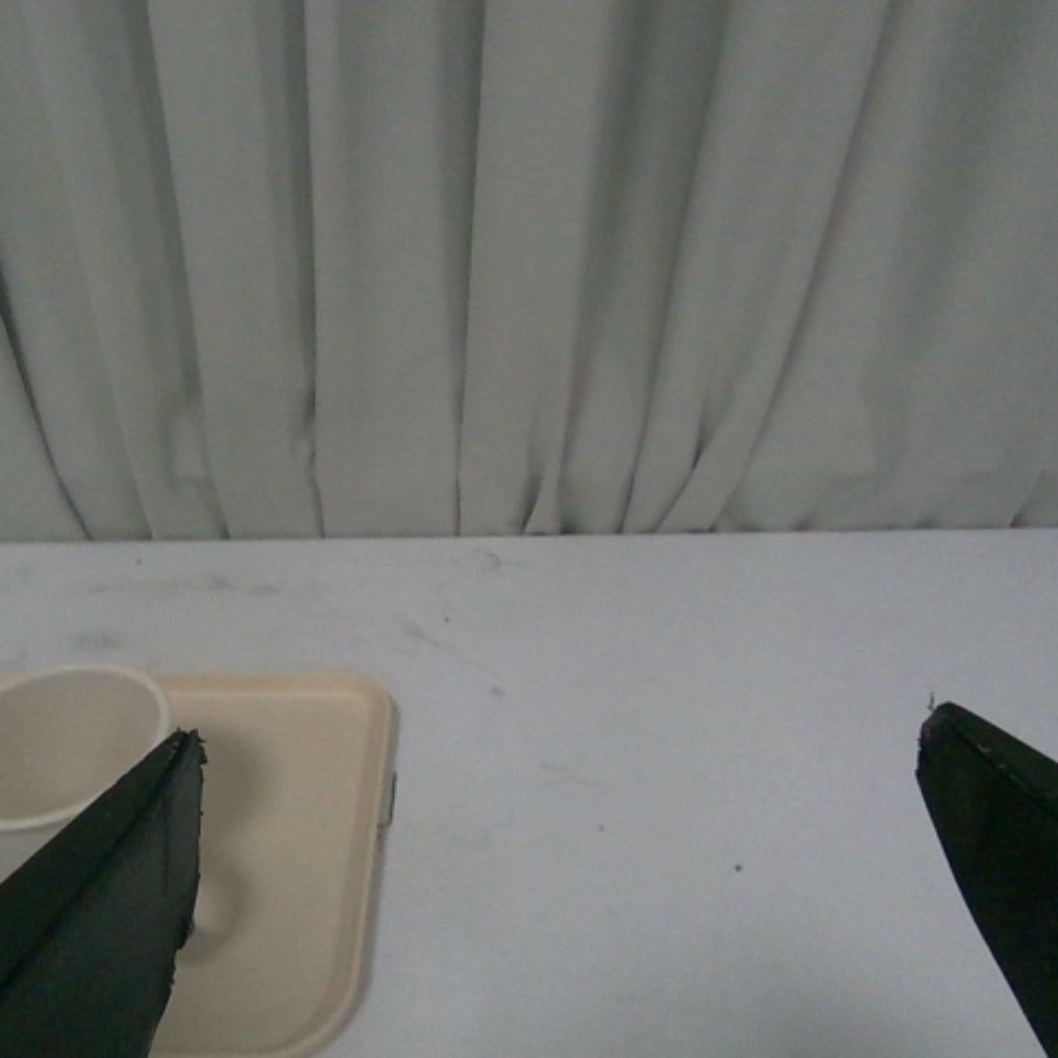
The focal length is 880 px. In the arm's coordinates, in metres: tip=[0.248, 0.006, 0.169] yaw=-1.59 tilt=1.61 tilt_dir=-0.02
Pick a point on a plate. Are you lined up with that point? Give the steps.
Plate: pixel (311, 862)
Where the gripper would land if lowered vertically: below the picture
Gap right in the picture ≈ -0.079 m
Gap up in the picture ≈ 0.209 m
Picture right, in the arm's axes = (cos(yaw), sin(yaw)) = (cos(-1.59), sin(-1.59)) = (-0.019, -1.000)
Picture up, in the arm's axes = (-sin(yaw), cos(yaw)) = (1.000, -0.019)
Move = gap right × picture right + gap up × picture up = -0.079 × (-0.019, -1.000) + 0.209 × (1.000, -0.019) = (0.211, 0.075) m
Target = tip + move = (0.248, 0.006) + (0.211, 0.075) = (0.459, 0.081) m
Distance to move = √(0.211² + 0.075²) = 0.224 m
Lined up (within 0.02 m)? 0.224 ≥ 0.02, so no
